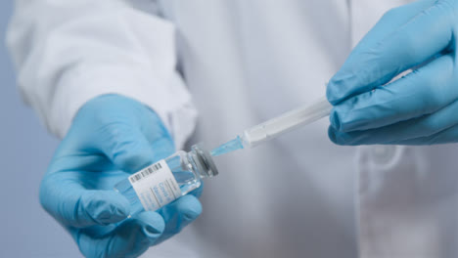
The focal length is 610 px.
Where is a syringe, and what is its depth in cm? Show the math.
Location: (276, 126)
Endpoints: (211, 153), (330, 104)
Apparent size = √((330 − 211)² + (153 − 104)²) = 129 px
Physical size ≈ 7.1 cm
Depth = focal length × physical size / apparent size = 610 × 7.1 / 129 = 33.6 cm
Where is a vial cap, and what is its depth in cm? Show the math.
Location: (206, 160)
Endpoints: (196, 145), (215, 175)
Apparent size = √((215 − 196)² + (175 − 145)²) = 36 px
Physical size ≈ 2.0 cm
Depth = focal length × physical size / apparent size = 610 × 2.0 / 36 = 33.9 cm
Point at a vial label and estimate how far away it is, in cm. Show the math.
Location: (156, 186)
Endpoints: (133, 174), (177, 197)
Apparent size = √((177 − 133)² + (197 − 174)²) = 50 px
Physical size ≈ 2.6 cm
Depth = focal length × physical size / apparent size = 610 × 2.6 / 50 = 31.7 cm
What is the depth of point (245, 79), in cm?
41.8
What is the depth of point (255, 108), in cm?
41.7
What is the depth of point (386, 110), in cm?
31.1
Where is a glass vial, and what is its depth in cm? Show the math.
Location: (166, 179)
Endpoints: (126, 197), (211, 158)
Apparent size = √((211 − 126)² + (197 − 158)²) = 94 px
Physical size ≈ 5.0 cm
Depth = focal length × physical size / apparent size = 610 × 5.0 / 94 = 32.4 cm
